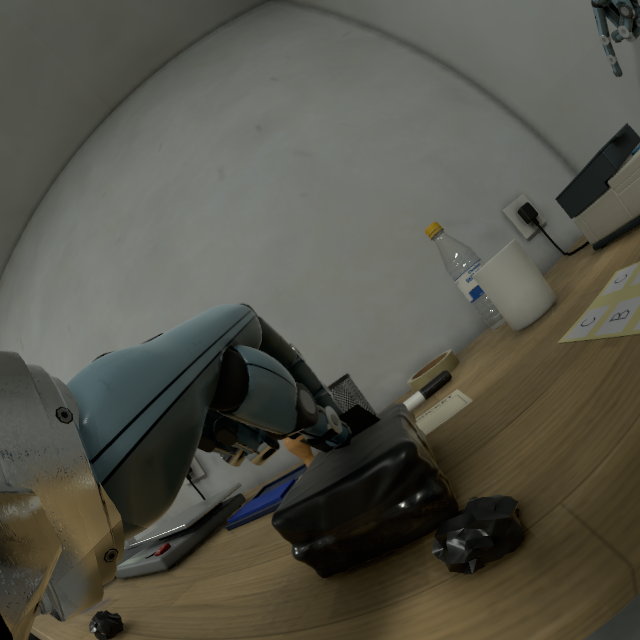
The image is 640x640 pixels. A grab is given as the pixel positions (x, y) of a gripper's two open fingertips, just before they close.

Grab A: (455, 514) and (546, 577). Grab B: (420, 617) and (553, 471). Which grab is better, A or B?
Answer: B

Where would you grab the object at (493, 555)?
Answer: [[424, 597], [540, 485]]

